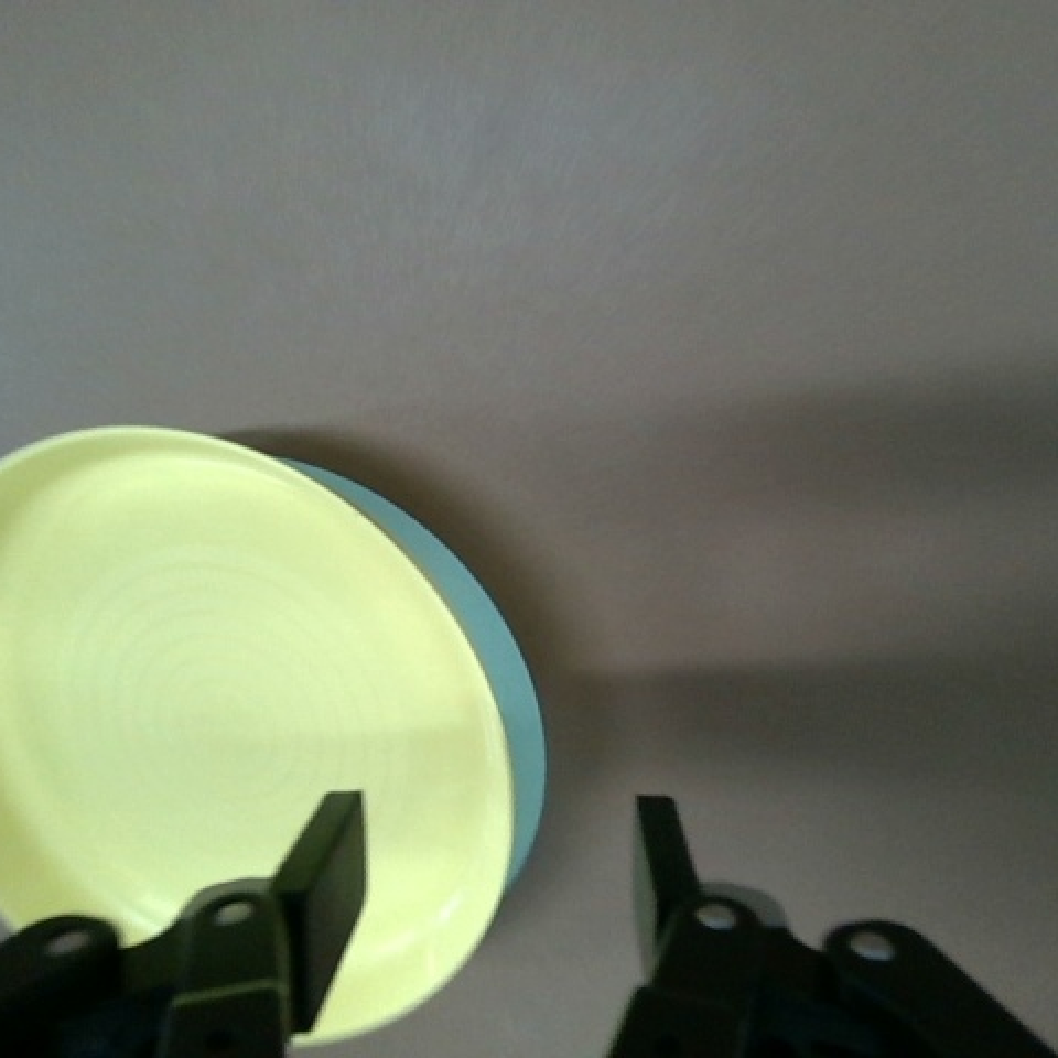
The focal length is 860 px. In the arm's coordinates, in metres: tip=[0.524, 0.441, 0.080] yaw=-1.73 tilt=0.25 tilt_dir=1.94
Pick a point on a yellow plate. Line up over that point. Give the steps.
Yellow plate: at (162, 644)
Going straight down, the gripper lands at: (587, 662)
Gap right in the image ≈ -0.132 m
Gap up in the image ≈ 0.002 m
Image right, in the arm's axes = (cos(yaw), sin(yaw)) = (cos(-1.73), sin(-1.73)) = (-0.159, -0.987)
Image up, in the arm's axes = (-sin(yaw), cos(yaw)) = (0.987, -0.159)
Move = gap right × image right + gap up × image up = -0.132 × (-0.159, -0.987) + 0.002 × (0.987, -0.159) = (0.023, 0.130) m
Goal = tip + move = (0.524, 0.441) + (0.023, 0.130) = (0.547, 0.571) m
Distance to move = √(0.023² + 0.130²) = 0.132 m
Lined up to begin with (within 0.02 m)? 0.132 ≥ 0.02, so no
